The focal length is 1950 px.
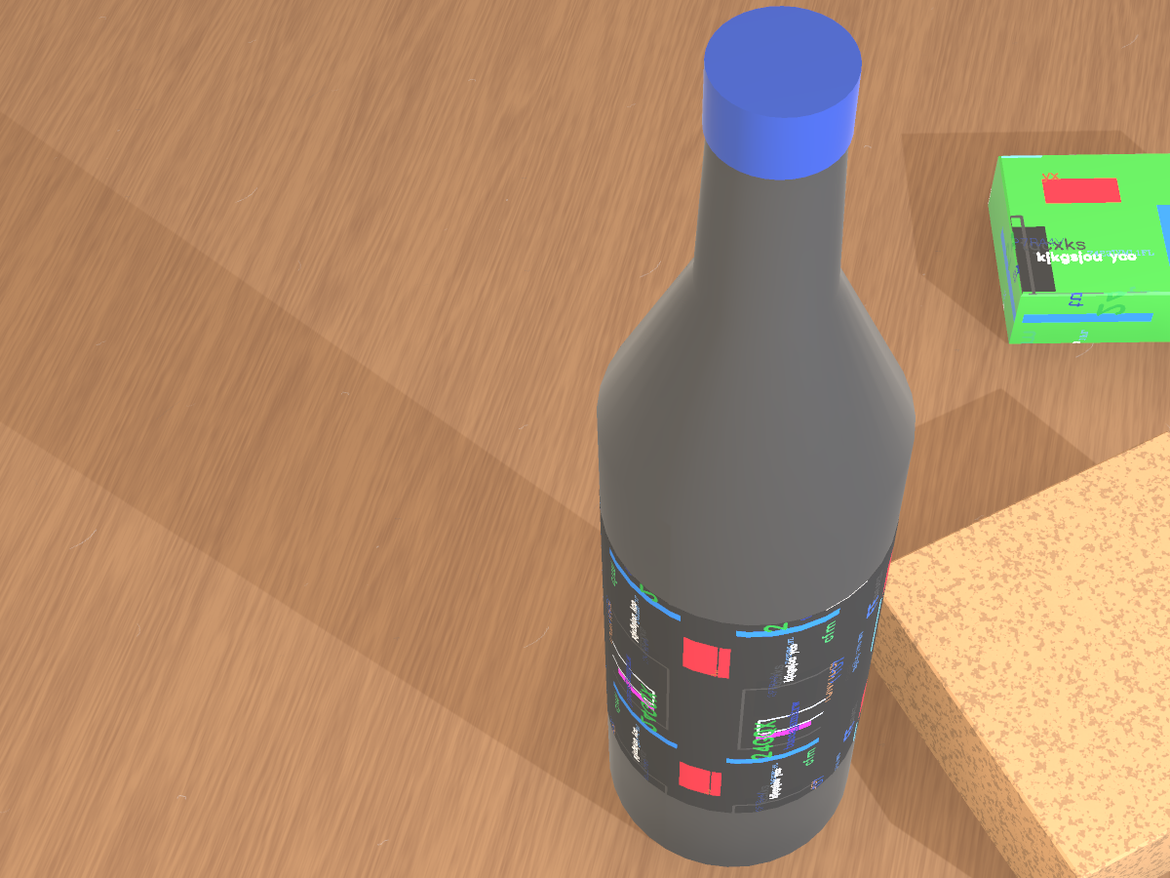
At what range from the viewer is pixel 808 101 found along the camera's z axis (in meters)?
0.366

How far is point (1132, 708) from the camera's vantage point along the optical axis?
578 millimetres

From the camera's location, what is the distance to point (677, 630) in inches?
19.17

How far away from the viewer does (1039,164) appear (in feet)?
2.363

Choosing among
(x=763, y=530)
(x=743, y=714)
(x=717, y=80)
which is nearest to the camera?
(x=717, y=80)

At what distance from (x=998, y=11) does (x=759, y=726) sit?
1.324ft

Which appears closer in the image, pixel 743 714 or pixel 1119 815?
pixel 743 714

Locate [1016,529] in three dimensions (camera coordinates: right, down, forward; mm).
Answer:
(136, 28, 615)

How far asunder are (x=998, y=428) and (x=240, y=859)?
0.977 ft

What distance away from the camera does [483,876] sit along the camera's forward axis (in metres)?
0.598

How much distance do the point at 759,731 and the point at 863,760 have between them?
0.349 feet

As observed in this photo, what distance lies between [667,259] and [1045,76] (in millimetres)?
180

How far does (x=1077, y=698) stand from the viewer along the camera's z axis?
581mm

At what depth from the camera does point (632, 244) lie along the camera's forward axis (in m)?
0.741

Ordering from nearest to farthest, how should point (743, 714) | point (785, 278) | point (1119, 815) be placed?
point (785, 278) → point (743, 714) → point (1119, 815)

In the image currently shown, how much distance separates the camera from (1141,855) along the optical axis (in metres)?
0.560

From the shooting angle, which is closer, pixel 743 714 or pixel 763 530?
pixel 763 530

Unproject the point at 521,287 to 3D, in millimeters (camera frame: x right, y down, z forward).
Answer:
(-24, -57, 730)

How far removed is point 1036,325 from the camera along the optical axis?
0.699 m

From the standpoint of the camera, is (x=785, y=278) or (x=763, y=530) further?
(x=763, y=530)

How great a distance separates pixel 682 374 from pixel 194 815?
0.267 m

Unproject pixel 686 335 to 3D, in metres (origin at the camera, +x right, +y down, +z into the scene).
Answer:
(0.022, -0.023, 0.427)

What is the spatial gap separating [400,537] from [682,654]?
196mm
